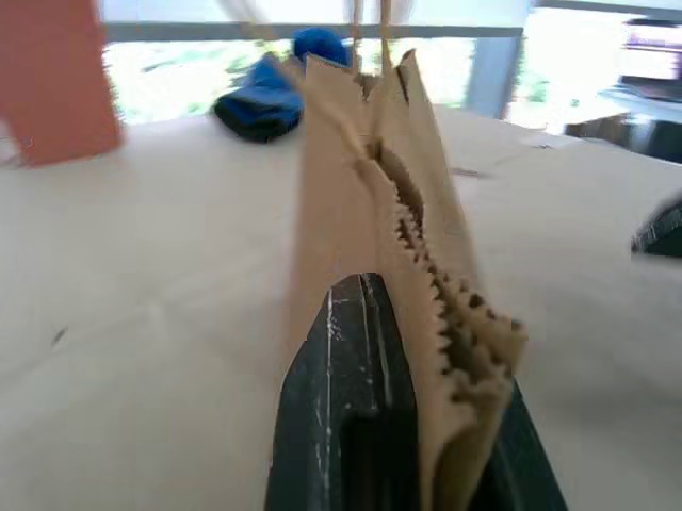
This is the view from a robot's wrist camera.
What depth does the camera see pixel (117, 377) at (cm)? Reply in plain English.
It's 21.1 centimeters away.
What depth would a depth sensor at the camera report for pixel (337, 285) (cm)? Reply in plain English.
It's roughly 7.7 centimeters from the lens.
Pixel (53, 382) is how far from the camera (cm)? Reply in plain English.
Roughly 20.7 centimeters.
